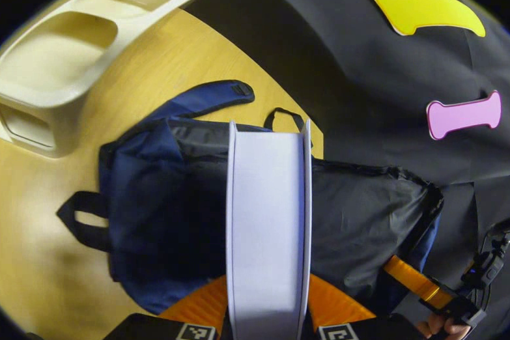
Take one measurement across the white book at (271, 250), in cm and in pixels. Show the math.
Real size ≈ 4.1 cm
Opposite edges: (226, 249), (310, 251)
Size in the image = √((310 - 226)² + (251 - 249)²) = 84 px
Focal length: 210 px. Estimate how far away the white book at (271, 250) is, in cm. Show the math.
Distance from the camera = focal length · real size / size in the image = 210 · 4.1 / 84 = 10.2 cm
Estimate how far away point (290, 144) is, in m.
0.10
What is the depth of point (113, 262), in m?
0.17
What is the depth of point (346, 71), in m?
0.35
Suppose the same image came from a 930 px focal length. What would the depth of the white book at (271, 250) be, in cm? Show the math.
Distance from the camera = focal length · real size / size in the image = 930 · 4.1 / 84 = 45.4 cm
